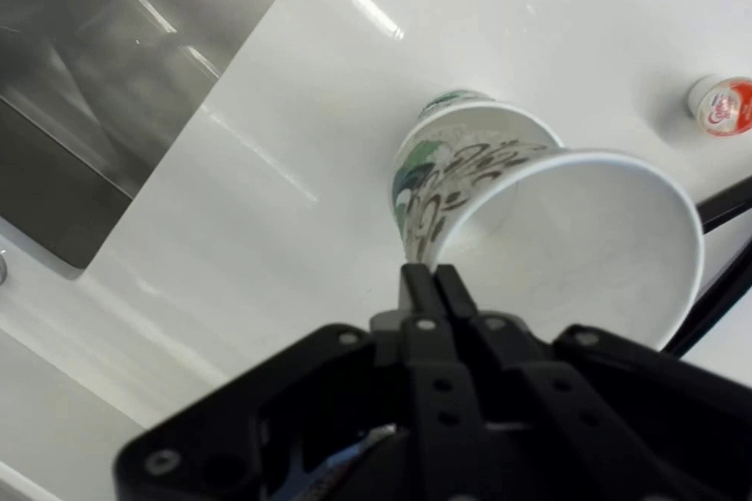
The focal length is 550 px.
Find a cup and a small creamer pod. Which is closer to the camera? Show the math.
Cup: pixel (578, 244), depth ≈ 23.3 cm
Small creamer pod: pixel (729, 105), depth ≈ 31.9 cm
Depths: 23.3 < 31.9
Closer to the camera: cup
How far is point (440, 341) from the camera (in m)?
0.121
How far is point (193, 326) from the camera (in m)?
0.479
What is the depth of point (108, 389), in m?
0.524
